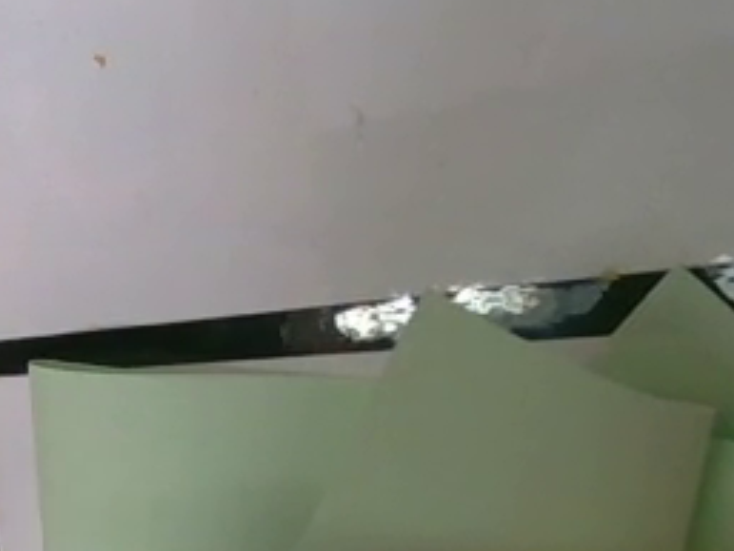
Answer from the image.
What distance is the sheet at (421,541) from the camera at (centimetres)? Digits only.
9.0

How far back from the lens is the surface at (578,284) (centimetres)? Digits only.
8.0

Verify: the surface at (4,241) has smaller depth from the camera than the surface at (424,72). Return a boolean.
false

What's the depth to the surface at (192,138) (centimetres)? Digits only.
9.9

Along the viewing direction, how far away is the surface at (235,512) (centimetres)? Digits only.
10.1

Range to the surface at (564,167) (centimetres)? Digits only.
8.0

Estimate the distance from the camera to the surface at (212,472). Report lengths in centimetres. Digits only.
10.3

